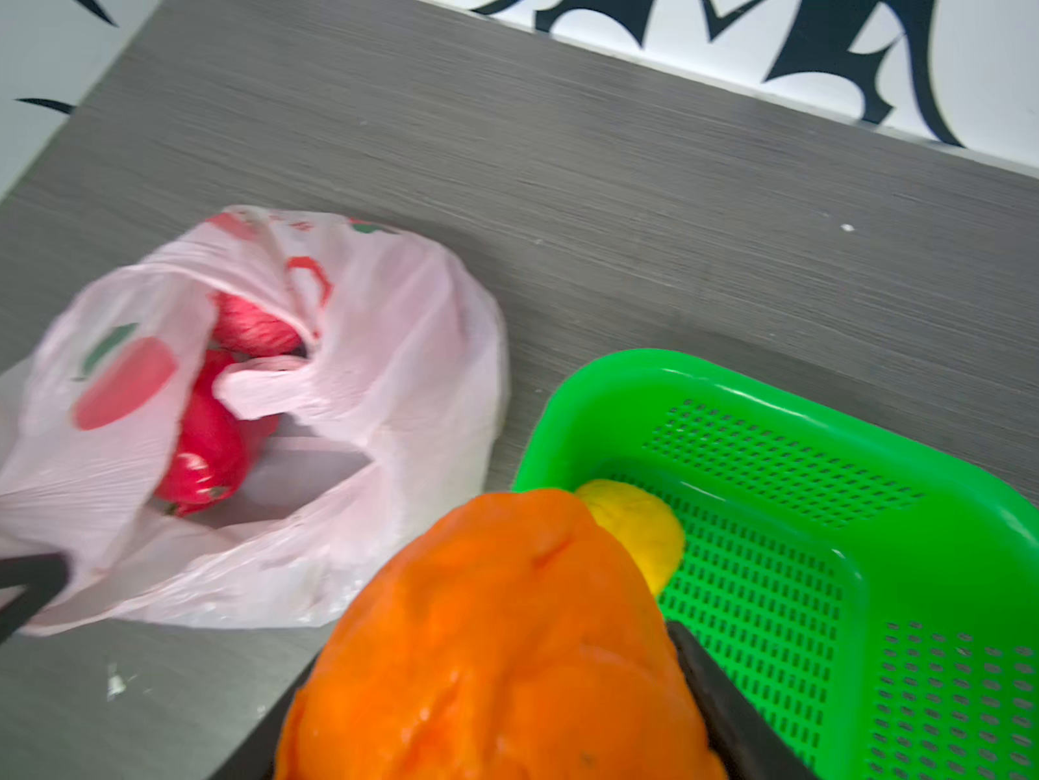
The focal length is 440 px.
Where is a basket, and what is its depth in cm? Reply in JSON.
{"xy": [886, 597], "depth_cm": 27.2}
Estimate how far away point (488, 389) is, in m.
0.250
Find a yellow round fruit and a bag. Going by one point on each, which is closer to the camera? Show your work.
Yellow round fruit: pixel (635, 515), depth: about 23.7 cm
Bag: pixel (392, 399), depth: about 20.9 cm
Comparison: 20.9 < 23.7
Answer: bag
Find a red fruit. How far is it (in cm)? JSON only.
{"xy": [249, 331], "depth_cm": 27.7}
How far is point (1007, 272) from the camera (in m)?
0.351
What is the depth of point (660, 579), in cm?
23.2
